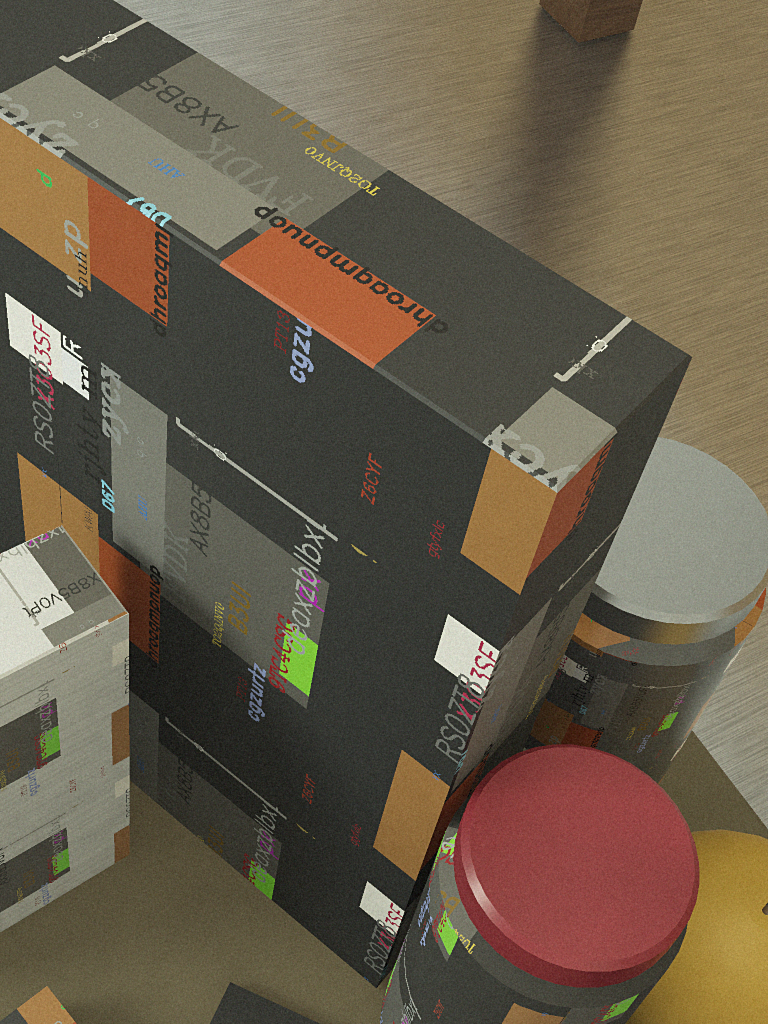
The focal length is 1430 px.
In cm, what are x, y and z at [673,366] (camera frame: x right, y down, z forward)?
(6.3, -3.1, 30.9)

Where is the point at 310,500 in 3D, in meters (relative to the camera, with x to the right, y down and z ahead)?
(-0.018, -0.003, 0.341)

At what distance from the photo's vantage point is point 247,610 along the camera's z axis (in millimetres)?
393

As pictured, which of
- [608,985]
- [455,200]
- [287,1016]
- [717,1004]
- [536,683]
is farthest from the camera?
[455,200]

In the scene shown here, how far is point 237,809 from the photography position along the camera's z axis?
0.479 metres

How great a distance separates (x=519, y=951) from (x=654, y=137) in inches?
66.36

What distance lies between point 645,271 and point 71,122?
1.460 metres

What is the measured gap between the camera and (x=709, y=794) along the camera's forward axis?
55.9 centimetres

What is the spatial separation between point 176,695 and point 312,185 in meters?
0.191

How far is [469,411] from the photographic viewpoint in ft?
0.958

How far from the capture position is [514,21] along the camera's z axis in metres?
2.027

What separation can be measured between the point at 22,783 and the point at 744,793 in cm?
98.6

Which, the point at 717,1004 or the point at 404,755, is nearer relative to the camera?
the point at 404,755

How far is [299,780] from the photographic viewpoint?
0.435 m

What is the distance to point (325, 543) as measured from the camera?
0.348 meters

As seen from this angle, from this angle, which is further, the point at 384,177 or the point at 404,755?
the point at 404,755

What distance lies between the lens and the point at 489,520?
30.1 centimetres
